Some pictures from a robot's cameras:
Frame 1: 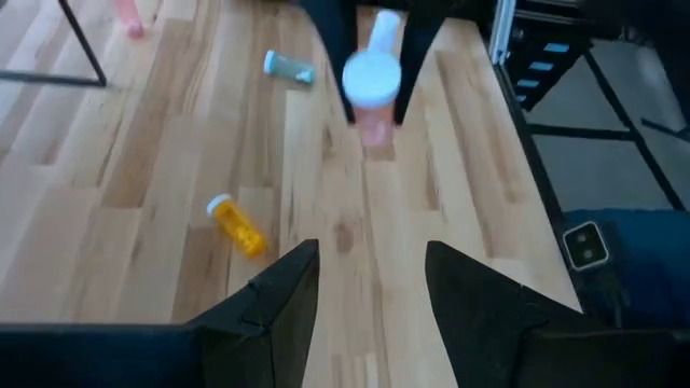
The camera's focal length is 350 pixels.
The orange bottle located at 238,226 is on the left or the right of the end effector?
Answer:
left
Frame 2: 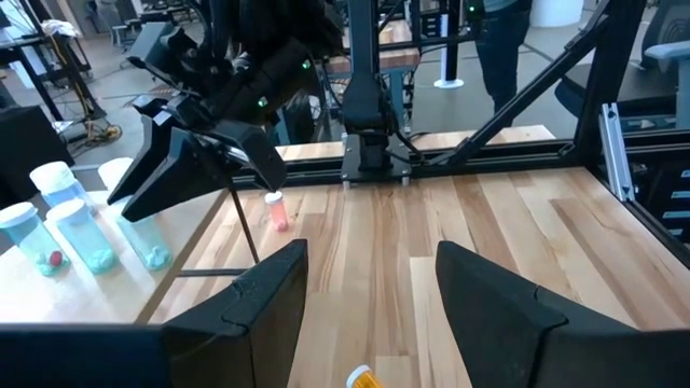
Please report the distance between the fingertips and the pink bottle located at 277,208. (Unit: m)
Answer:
0.446
